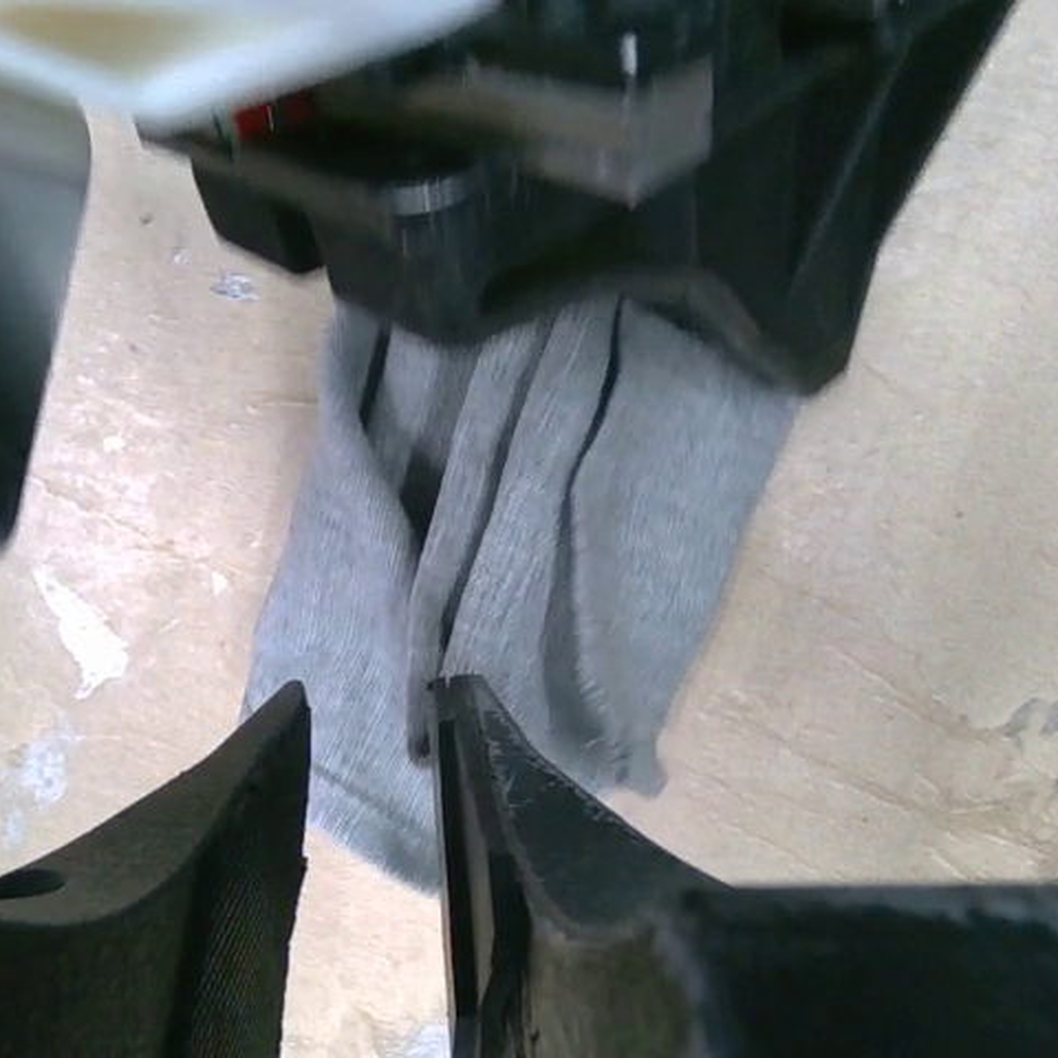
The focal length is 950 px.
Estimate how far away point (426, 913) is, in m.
0.23
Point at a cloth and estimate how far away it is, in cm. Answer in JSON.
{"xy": [541, 463], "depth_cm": 17.4}
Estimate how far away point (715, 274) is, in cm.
12.2
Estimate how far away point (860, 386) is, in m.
0.19
